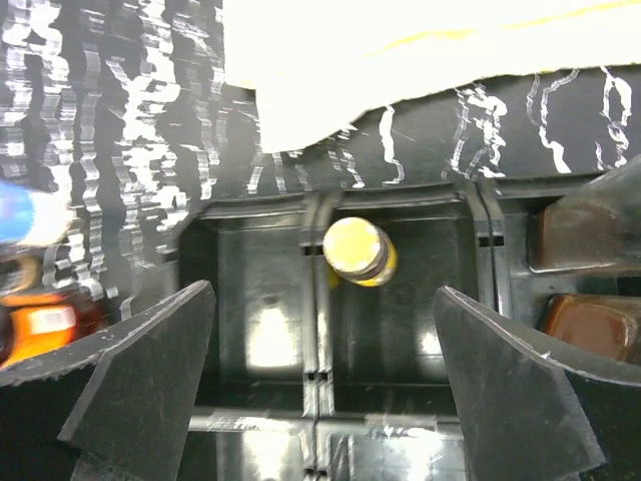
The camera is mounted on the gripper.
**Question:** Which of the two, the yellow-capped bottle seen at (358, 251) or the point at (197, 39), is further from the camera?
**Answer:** the point at (197, 39)

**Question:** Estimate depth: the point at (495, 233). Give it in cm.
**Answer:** around 26.1 centimetres

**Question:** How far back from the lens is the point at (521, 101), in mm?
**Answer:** around 341 millimetres

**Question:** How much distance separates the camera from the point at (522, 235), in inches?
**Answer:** around 13.0 inches

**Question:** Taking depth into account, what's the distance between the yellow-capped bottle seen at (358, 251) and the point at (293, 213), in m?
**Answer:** around 0.135 metres

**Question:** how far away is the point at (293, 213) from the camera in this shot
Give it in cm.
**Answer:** around 32.6 centimetres

